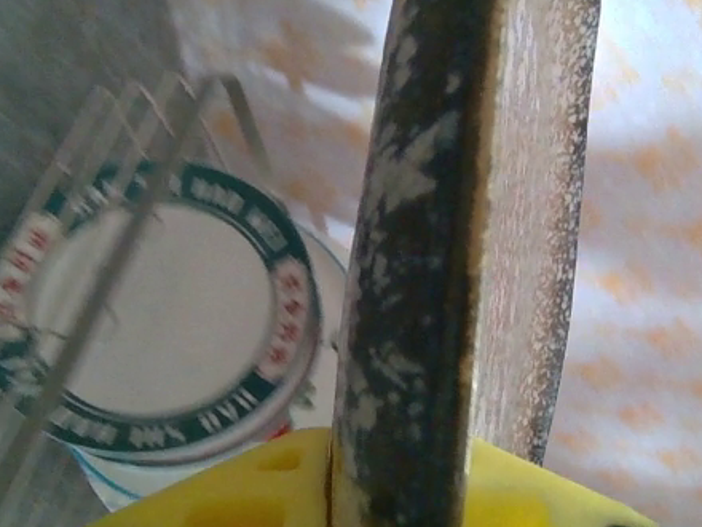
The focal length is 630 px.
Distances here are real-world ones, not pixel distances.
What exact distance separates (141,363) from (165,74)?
268mm

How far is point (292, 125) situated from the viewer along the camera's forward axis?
0.56 metres

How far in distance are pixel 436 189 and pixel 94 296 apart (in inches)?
10.68

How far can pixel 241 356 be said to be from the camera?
0.36m

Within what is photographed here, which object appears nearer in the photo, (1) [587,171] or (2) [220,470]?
(2) [220,470]

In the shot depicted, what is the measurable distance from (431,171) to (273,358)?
1.018 feet

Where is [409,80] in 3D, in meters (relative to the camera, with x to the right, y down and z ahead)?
(0.006, -0.019, 0.065)

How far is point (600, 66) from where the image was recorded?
45.2 centimetres

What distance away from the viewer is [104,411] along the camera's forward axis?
1.090 feet

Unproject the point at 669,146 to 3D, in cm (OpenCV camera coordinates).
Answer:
(25.3, -9.3, 48.3)

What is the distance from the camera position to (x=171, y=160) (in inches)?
13.64

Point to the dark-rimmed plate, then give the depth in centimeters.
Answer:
[160,313], 36.5 centimeters

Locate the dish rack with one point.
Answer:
(144, 114)

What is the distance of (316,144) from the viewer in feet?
1.87

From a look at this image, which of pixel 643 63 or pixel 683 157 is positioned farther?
pixel 683 157

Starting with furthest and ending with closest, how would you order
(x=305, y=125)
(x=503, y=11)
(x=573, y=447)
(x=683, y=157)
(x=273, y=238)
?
(x=573, y=447) → (x=305, y=125) → (x=683, y=157) → (x=273, y=238) → (x=503, y=11)

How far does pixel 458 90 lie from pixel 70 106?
411mm

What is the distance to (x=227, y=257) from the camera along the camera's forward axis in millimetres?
387

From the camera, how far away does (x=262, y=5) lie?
0.49 meters
